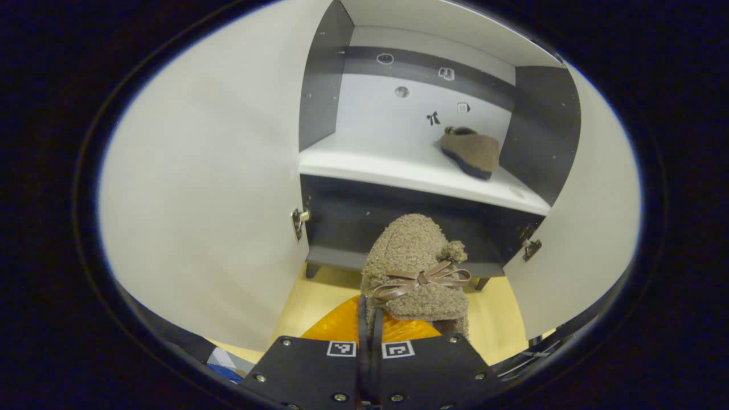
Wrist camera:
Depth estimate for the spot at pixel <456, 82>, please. About 10.9 inches.
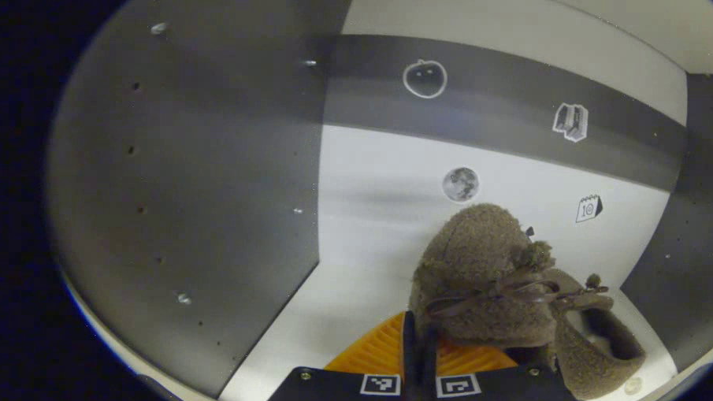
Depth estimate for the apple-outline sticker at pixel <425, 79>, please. About 8.0 inches.
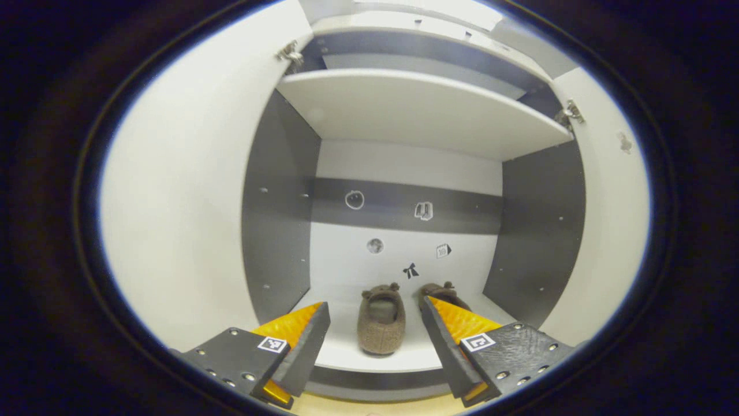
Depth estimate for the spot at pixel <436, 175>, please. About 13.2 inches.
